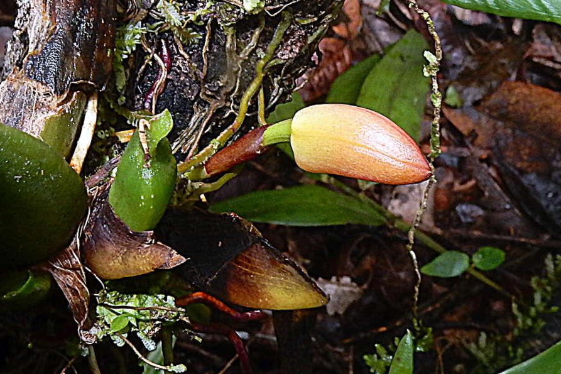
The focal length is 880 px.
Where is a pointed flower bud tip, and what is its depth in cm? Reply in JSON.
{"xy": [356, 144], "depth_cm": 23.6}
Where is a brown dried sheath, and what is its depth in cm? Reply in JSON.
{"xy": [58, 42], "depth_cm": 27.4}
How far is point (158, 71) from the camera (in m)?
0.297
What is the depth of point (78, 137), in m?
0.279
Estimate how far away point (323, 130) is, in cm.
24.1
